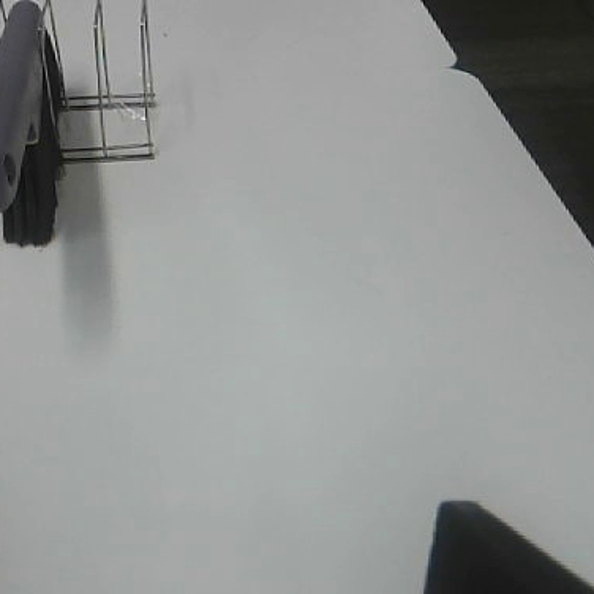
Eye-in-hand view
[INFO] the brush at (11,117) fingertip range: 38.0 cm
